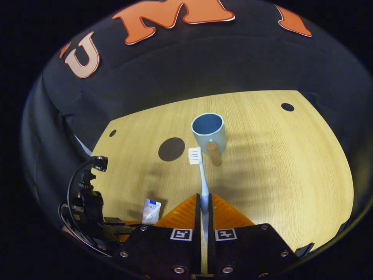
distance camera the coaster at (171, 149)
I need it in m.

0.382 metres

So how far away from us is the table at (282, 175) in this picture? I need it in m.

0.212 metres

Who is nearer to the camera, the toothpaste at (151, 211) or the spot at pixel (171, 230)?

the spot at pixel (171, 230)

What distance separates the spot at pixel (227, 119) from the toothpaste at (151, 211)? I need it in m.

0.376 metres

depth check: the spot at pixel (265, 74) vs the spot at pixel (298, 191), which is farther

the spot at pixel (265, 74)

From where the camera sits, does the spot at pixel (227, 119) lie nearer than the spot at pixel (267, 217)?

no

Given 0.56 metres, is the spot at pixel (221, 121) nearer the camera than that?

yes

